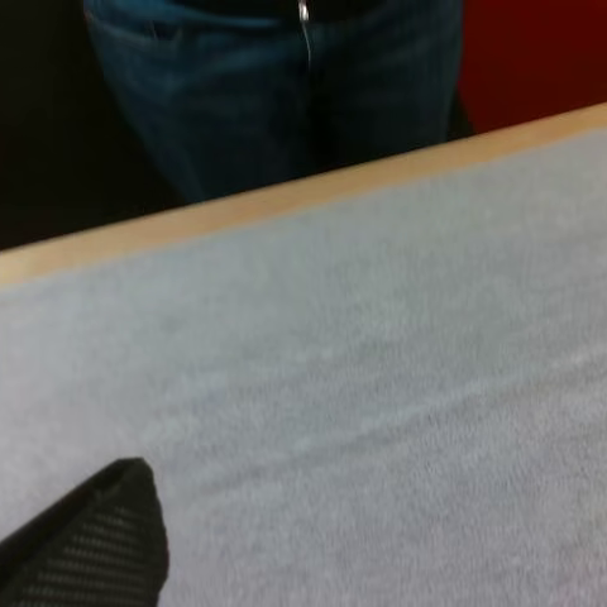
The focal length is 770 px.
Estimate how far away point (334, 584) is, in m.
0.46
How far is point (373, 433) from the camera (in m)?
0.53
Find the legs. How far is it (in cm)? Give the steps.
Pixel: (275, 89)
Edges: (118, 101), (453, 101)
Size in pixels = 453 − 118 = 335 px
Physical size ≈ 32.3 cm
Depth = focal length × physical size / size in pixels = 770 × 32.3 / 335 = 74.2 cm
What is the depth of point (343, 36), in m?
0.68
